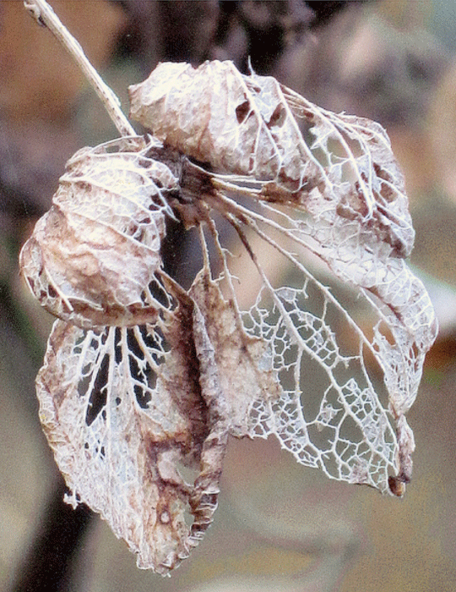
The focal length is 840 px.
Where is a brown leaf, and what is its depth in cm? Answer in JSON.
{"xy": [101, 236], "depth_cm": 12.5}
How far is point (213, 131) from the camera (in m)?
0.124
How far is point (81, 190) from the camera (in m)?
0.131
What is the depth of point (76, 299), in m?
0.126
